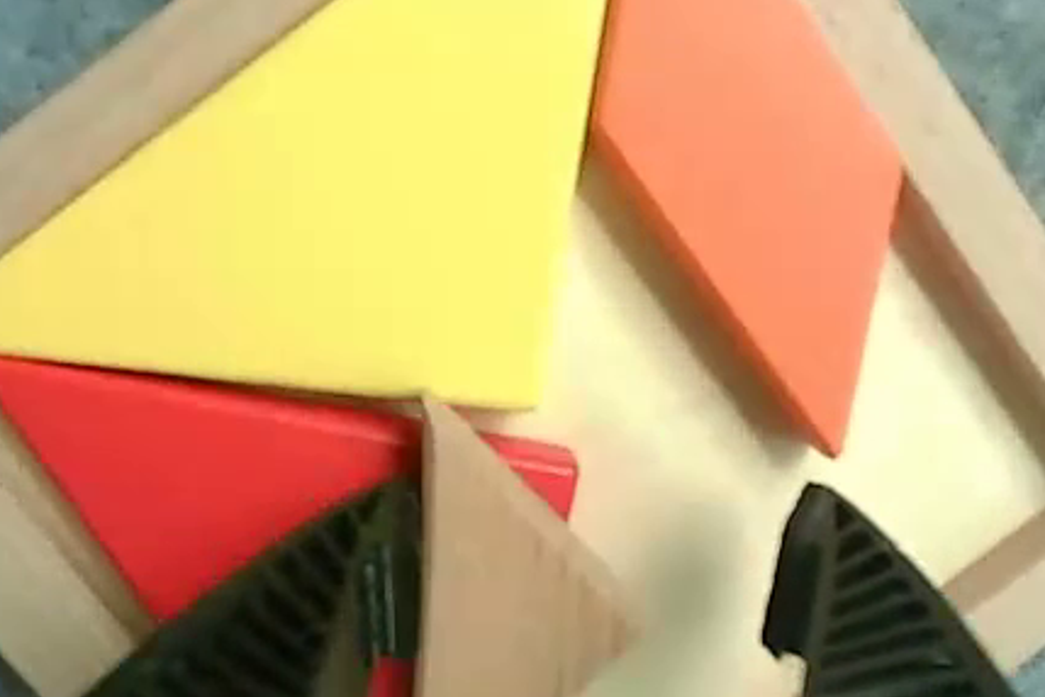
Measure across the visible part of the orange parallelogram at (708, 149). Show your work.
Real span ≈ 2.7 cm
Endpoints: (633, 201), (838, 61)
Span in pixels = √((838 − 633)² + (201 − 61)²) = 248 px
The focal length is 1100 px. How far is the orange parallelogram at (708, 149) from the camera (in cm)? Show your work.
Distance = focal length × real span / span in pixels = 1100 × 2.7 / 248 = 12.0 cm
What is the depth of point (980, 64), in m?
0.132
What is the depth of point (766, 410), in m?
0.134
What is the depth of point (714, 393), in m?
0.133
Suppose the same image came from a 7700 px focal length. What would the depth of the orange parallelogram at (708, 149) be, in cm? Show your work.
Distance = focal length × real span / span in pixels = 7700 × 2.7 / 248 = 83.8 cm
